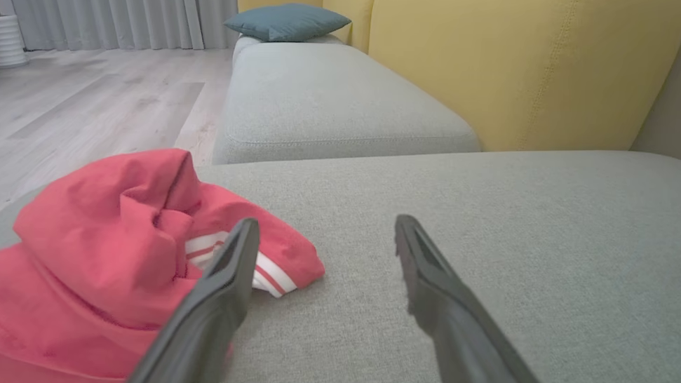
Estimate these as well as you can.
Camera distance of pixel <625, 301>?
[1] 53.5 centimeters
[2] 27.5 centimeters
[2]
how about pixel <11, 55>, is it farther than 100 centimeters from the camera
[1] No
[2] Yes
[2]
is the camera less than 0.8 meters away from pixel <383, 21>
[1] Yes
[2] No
[2]
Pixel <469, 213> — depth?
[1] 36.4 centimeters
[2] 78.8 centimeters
[1]
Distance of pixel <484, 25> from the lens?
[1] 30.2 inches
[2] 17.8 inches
[1]
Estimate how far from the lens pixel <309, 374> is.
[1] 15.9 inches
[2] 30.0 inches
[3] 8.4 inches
[3]
